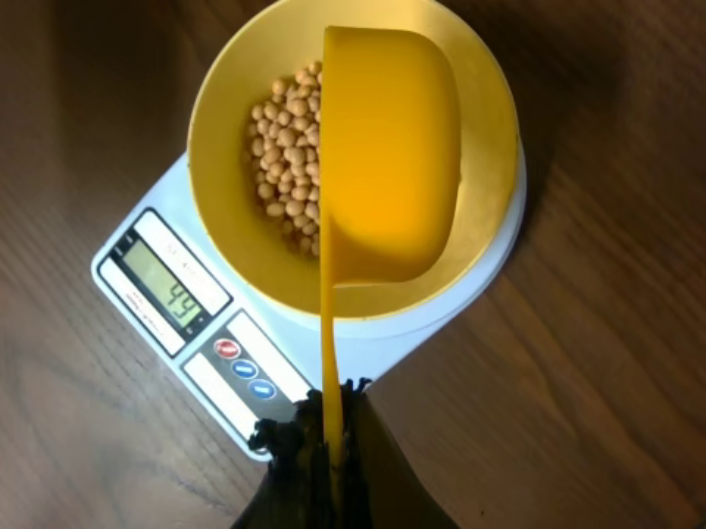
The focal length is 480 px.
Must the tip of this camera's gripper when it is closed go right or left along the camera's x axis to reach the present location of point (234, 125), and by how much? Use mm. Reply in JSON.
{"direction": "left", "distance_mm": 42}

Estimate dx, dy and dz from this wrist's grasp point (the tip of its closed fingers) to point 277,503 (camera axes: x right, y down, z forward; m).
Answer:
(-0.003, -0.005, -0.037)

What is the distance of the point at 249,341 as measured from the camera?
0.250 m

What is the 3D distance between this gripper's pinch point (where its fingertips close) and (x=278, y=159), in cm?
13.3

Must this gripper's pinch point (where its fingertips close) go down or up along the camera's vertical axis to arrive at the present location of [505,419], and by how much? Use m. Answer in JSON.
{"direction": "down", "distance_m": 0.049}

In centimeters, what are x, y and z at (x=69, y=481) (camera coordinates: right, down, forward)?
(-18.5, 14.2, 29.8)

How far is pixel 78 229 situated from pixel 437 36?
0.746ft

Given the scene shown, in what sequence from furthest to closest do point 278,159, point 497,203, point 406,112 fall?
point 278,159 → point 497,203 → point 406,112

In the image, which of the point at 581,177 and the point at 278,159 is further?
the point at 581,177

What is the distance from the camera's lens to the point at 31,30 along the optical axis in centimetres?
25.7

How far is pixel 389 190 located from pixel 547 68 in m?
0.177

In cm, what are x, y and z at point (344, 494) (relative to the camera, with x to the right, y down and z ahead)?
(-0.1, 3.0, 6.3)

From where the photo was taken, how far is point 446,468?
0.880 ft

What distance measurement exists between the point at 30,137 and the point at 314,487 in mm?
295

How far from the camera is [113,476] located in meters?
0.294

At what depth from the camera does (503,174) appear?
6.46 inches

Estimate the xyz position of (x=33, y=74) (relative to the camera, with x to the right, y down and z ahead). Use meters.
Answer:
(-0.185, -0.110, 0.261)

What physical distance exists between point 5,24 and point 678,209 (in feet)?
1.225

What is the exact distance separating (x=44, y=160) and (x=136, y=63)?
0.265 feet

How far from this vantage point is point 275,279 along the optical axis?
7.49 inches

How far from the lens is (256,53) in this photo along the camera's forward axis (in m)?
0.178

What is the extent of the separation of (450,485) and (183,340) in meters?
0.169

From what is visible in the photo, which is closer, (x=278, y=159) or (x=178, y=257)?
(x=278, y=159)

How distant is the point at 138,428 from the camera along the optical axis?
0.941 feet

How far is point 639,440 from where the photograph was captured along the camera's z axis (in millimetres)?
254

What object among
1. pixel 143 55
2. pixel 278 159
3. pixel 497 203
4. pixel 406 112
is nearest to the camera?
pixel 406 112
